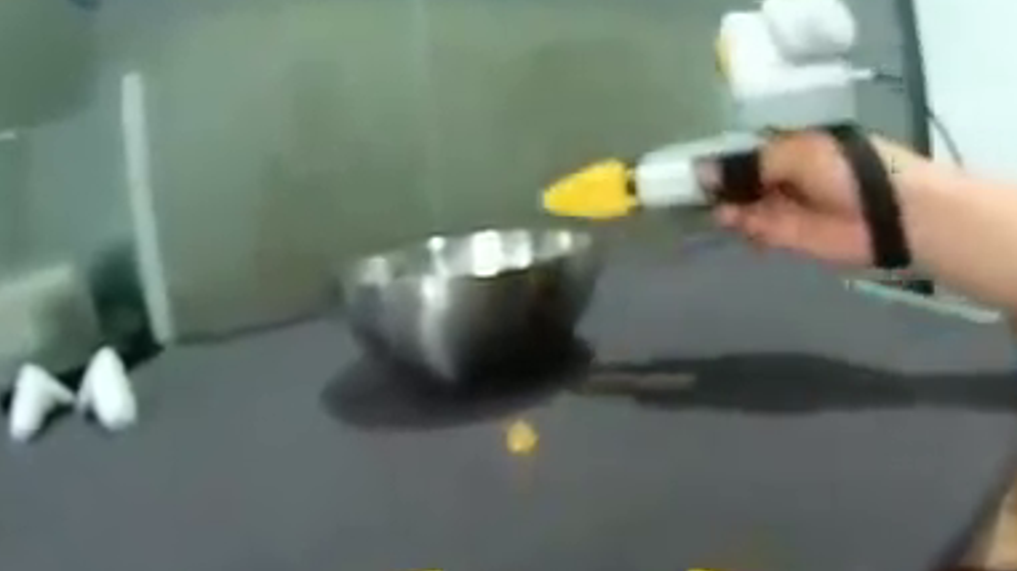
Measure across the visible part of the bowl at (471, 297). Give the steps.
True size ≈ 16.1 cm
Edge pixels: (348, 322), (592, 294)
Size in the image = √((592 − 348)² + (322 − 294)²) = 246 px
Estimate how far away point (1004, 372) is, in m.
0.29
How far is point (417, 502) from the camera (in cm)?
24.7
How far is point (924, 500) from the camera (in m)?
0.19
